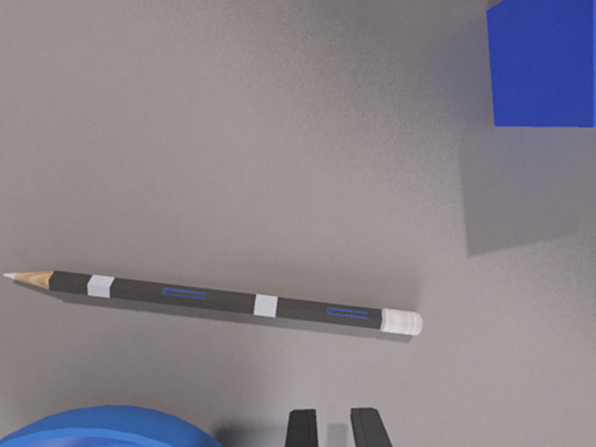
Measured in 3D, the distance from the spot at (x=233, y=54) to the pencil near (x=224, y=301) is 3.0 in.
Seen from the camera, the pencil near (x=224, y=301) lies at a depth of 4.7 in.
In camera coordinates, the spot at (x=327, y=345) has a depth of 5.2 in.
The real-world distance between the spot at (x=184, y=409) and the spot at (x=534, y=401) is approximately 5.3 in.
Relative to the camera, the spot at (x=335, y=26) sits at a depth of 4.1 in.
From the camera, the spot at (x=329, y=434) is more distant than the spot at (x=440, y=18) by 1.5 in.
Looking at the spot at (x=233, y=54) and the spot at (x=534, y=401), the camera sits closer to the spot at (x=233, y=54).
